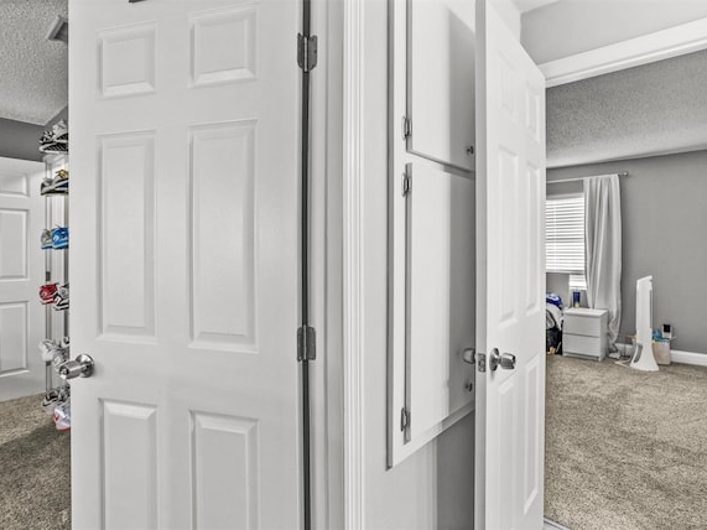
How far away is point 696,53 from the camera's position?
2.79 meters

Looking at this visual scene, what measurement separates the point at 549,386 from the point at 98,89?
4041 mm

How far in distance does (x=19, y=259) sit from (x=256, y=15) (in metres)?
3.61

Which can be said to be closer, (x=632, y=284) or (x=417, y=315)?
(x=417, y=315)

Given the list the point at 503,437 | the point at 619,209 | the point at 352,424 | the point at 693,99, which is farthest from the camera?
the point at 619,209

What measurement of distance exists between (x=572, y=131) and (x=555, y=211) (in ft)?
5.64

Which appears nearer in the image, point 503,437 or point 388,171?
point 388,171

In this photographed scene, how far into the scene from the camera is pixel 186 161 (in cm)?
124

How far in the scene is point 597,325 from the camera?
16.4 feet

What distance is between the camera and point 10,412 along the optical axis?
341cm

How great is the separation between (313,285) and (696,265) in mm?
5235

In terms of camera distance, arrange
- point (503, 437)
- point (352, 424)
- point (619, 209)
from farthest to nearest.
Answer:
point (619, 209), point (503, 437), point (352, 424)

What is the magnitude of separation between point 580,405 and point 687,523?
1.59 meters

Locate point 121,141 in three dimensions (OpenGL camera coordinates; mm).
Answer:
(-666, 355, -1320)

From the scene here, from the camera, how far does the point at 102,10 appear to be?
1350mm

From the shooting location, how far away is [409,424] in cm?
128

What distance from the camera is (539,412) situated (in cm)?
184

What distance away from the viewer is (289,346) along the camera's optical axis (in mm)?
1149

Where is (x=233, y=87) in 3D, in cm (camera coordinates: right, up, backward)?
(-31, 46, -119)

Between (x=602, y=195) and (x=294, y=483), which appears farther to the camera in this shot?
(x=602, y=195)

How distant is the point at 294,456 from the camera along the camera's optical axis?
1160 mm

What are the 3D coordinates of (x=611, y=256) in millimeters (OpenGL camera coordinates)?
(3005, 94, -5244)

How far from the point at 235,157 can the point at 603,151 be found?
4.89m
